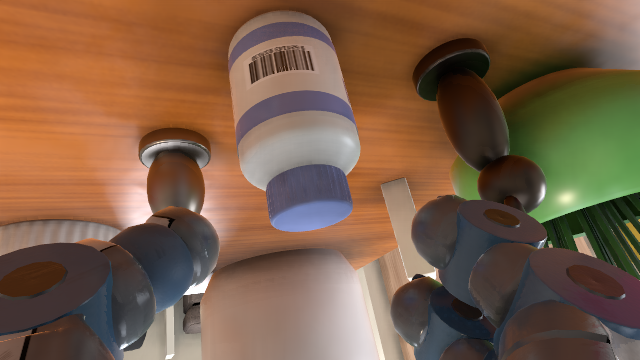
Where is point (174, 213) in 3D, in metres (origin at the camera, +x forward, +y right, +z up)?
(0.101, -0.041, -0.010)

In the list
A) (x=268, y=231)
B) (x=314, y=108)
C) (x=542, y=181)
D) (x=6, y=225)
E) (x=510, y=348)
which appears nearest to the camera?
(x=510, y=348)

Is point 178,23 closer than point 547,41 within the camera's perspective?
Yes

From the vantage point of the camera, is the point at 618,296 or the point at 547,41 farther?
the point at 547,41

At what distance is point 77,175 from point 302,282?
0.805 feet

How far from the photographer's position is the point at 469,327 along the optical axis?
0.10 m

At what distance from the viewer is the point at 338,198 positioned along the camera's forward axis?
0.10m

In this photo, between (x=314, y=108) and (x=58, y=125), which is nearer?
(x=314, y=108)

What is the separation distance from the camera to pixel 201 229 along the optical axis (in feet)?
0.33

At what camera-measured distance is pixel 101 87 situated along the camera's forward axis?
0.14 m

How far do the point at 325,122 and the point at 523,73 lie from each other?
137 millimetres

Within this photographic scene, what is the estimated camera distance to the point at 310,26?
0.392 ft

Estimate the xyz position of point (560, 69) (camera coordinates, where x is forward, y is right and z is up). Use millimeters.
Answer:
(186, 126, 58)

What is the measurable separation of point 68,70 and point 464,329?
0.510 ft

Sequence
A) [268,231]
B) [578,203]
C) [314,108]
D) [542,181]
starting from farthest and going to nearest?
[268,231] > [578,203] > [542,181] > [314,108]

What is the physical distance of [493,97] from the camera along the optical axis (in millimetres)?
144

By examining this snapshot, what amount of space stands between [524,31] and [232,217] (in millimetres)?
226

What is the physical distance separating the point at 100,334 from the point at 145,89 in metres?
0.10

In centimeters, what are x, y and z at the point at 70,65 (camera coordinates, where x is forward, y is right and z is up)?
(12.6, -8.9, 4.1)

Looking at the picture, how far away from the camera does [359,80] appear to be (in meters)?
0.16

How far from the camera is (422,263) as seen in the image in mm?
248

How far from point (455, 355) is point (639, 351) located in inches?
1.70

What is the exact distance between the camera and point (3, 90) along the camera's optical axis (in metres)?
0.13
